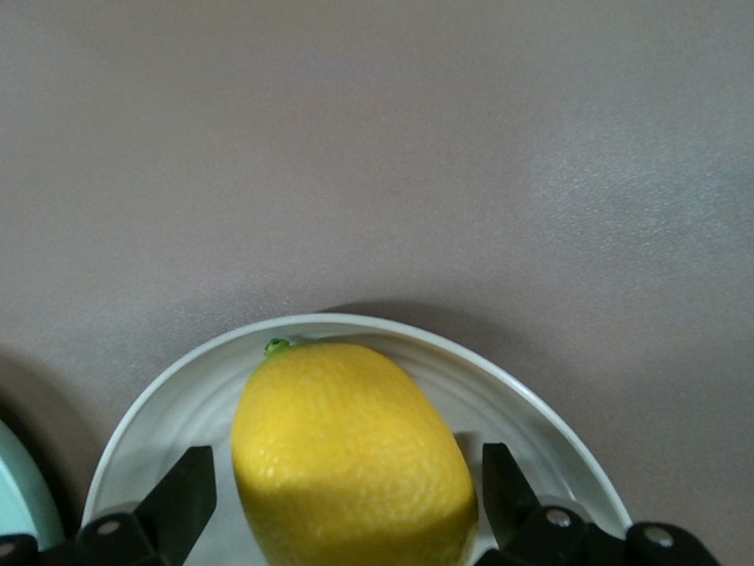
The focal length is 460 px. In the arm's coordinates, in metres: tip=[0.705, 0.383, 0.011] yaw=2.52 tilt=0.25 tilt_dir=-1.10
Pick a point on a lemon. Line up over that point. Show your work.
Lemon: at (351, 471)
Going straight down, the gripper lands at: (349, 450)
Error right in the picture ~ 0.015 m
Error up in the picture ~ 0.014 m, ignoring height (the point only appears below the landing spot because of the viewpoint)
Picture right, in the arm's axes = (cos(yaw), sin(yaw)) = (cos(2.52), sin(2.52)) = (-0.813, 0.582)
Picture up, in the arm's axes = (-sin(yaw), cos(yaw)) = (-0.582, -0.813)
Move = error right * picture right + error up * picture up = 0.015 * (-0.813, 0.582) + 0.014 * (-0.582, -0.813) = (-0.020, -0.003) m
Goal = tip + move = (0.705, 0.383) + (-0.020, -0.003) = (0.685, 0.380) m
Length of the move = sqrt((-0.020)**2 + (-0.003)**2) = 0.02022 m
Lined up before the move (within 0.02 m)? 0.02022 >= 0.02, so no
